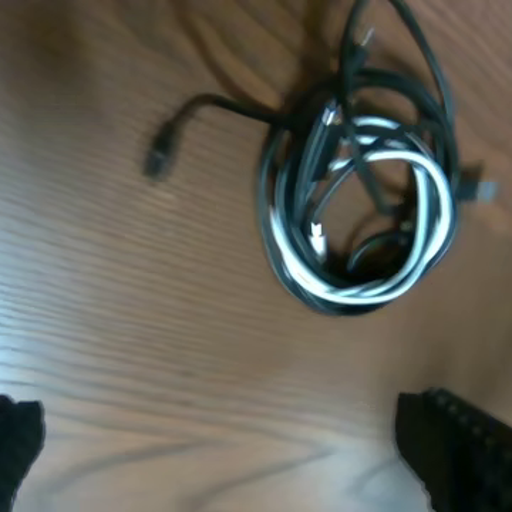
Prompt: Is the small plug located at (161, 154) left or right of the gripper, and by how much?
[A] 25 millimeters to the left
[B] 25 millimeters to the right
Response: [A]

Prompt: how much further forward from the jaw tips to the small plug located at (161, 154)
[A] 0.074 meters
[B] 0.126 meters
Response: [B]

